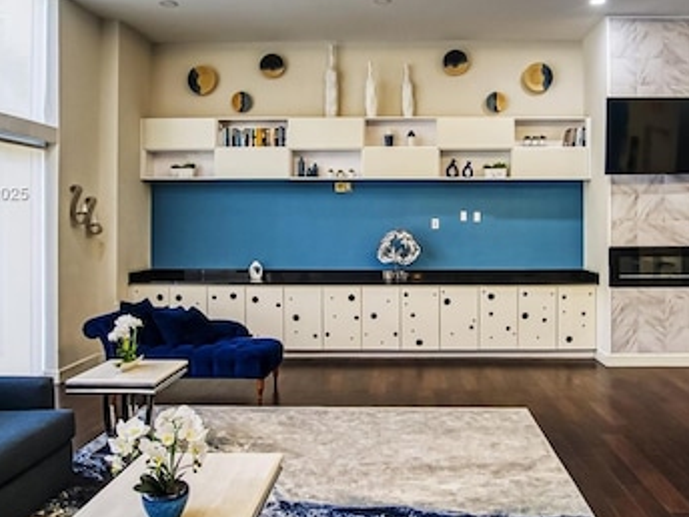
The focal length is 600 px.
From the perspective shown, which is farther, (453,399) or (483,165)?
(483,165)

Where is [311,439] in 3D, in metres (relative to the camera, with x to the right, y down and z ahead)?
(-0.19, 1.14, 4.05)

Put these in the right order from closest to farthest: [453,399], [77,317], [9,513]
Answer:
[9,513] < [453,399] < [77,317]

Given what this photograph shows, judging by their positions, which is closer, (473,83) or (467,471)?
(467,471)

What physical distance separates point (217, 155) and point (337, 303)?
202 cm

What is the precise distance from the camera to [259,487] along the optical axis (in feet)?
8.00

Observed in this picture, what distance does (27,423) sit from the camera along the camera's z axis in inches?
126

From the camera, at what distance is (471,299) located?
238 inches

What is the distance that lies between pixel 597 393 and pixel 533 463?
170 centimetres

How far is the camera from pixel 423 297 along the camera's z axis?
6.10 meters

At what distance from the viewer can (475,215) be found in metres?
6.49

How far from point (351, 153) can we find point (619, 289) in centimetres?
311

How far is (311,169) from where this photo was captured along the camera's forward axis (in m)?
6.38

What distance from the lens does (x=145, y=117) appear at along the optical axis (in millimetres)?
6673

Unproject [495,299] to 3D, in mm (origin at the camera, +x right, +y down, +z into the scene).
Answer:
(1554, 404, 6024)

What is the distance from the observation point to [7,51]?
4881 mm

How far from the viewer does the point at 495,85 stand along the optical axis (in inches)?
249

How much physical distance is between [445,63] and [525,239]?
214cm

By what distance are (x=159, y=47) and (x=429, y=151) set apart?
3285 mm

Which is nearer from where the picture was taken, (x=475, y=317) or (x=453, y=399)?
(x=453, y=399)

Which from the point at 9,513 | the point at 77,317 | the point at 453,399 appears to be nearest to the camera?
the point at 9,513

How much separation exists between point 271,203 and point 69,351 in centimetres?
239

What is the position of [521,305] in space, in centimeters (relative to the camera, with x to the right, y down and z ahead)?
(182, 47, 600)
